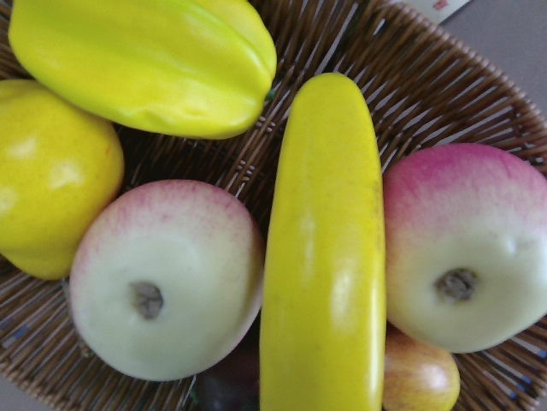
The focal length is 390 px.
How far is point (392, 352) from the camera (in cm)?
16.6
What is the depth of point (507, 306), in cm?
13.4
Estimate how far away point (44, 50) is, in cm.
14.1
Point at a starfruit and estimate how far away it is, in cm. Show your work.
Pixel: (177, 68)
Edges: (26, 69), (275, 69)
Apparent size = 275 − 26 = 249 px
True size ≈ 9.3 cm
Distance from the camera = focal length × true size / apparent size = 390 × 9.3 / 249 = 14.6 cm
